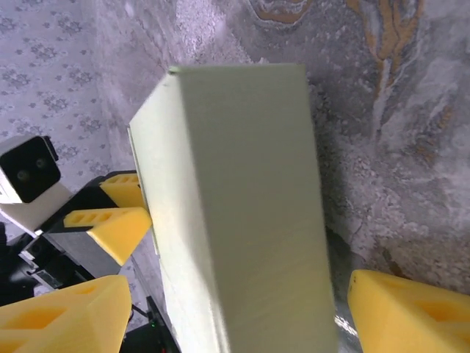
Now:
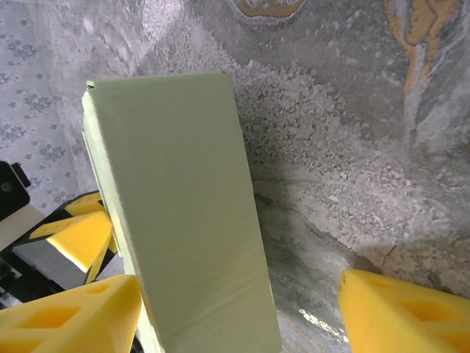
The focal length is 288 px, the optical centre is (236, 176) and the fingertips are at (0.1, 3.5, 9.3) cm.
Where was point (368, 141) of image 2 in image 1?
[346, 136]
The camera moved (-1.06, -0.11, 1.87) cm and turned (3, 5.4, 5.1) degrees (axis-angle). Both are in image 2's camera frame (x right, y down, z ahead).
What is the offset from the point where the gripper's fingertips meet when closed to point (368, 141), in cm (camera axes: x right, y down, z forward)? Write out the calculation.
Match in image 1: (346, 136)
Lens distortion: small
Corrected for the turn = (346, 136) rotated by (-3, -5.4, -5.1) degrees = (312, 144)
Shift in x = 312 - 368 = -56 px
Pixels from centre = 312 - 236 = 76 px
Depth = (focal length × move right - pixels from centre × move ahead) / shift = (288 × (-1.06) - 76 × 1.87) / (-56) = (-305.28 - 142.12) / (-56) = -447.4 / (-56) = 8.0 cm
Right of the camera = (x - centre x) × depth / focal length = (368 - 236) × 8.0 / 288 = 3.7 cm
Down from the camera = (y - centre y) × depth / focal length = (141 - 176) × 8.0 / 288 = -1.0 cm
From the fingertips = (right, down, depth) - fingertips = (3.7, -1.0, 8.0) - (0.1, 3.5, 9.3) = (3.6, -4.5, -1.3) cm
Is that point where the fingertips would close? no
